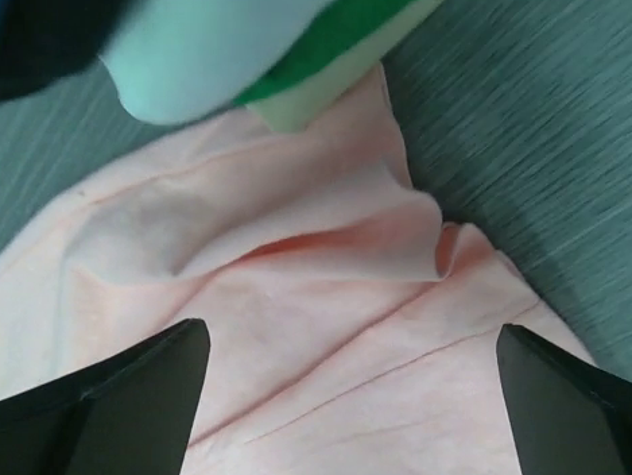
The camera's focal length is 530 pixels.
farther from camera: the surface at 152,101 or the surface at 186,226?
The surface at 186,226.
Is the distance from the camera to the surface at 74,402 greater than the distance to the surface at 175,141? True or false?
False.
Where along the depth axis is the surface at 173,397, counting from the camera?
About 4.9 inches.
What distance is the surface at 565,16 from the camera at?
About 5.9 inches.
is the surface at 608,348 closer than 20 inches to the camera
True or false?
True.
